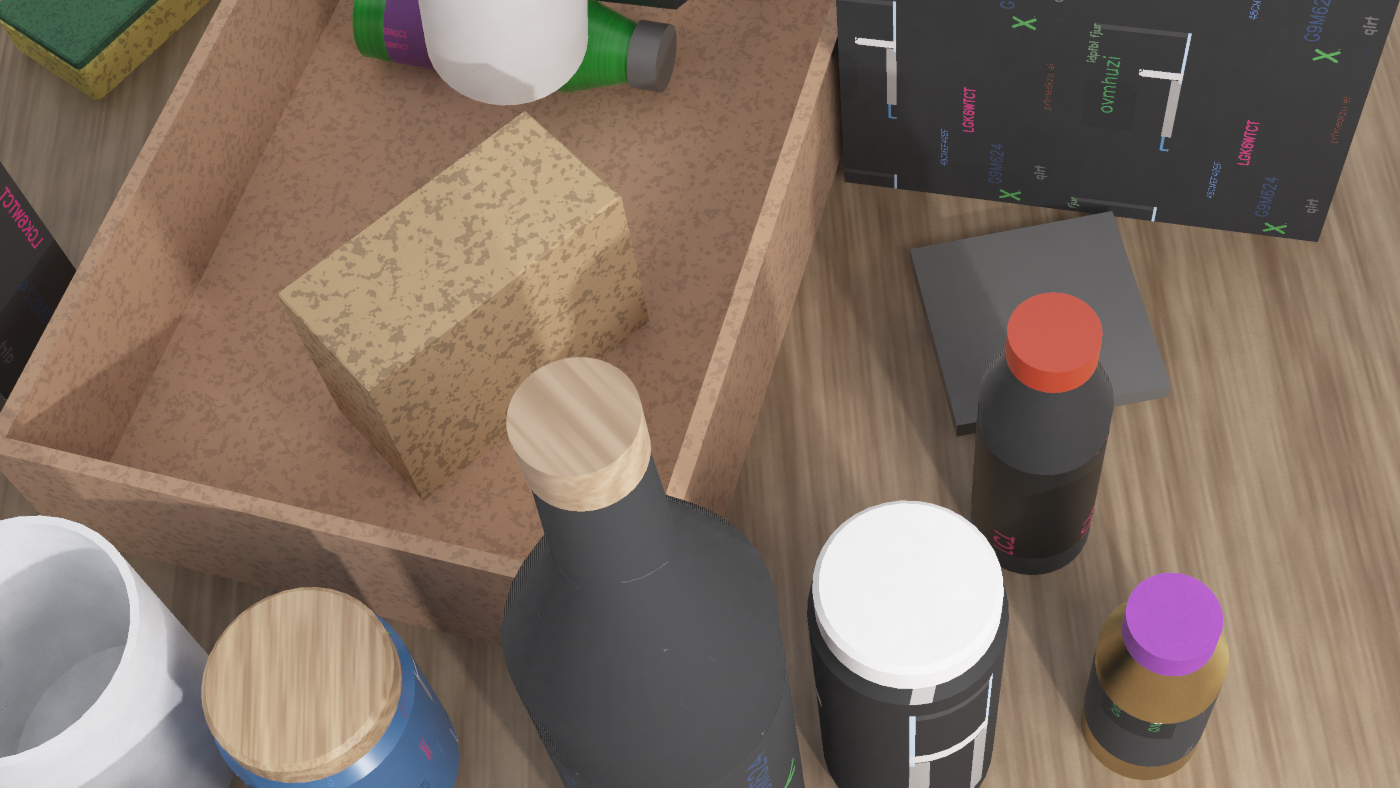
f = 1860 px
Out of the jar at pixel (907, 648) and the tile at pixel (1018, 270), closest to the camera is the jar.
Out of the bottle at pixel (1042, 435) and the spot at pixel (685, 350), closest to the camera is the bottle at pixel (1042, 435).
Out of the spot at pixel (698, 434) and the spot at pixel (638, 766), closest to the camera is the spot at pixel (638, 766).
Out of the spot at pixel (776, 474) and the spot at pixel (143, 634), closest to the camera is the spot at pixel (143, 634).
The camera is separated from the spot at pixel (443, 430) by 71 centimetres.
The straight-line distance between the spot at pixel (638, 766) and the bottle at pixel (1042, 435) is 19 centimetres.
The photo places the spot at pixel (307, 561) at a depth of 69 centimetres.
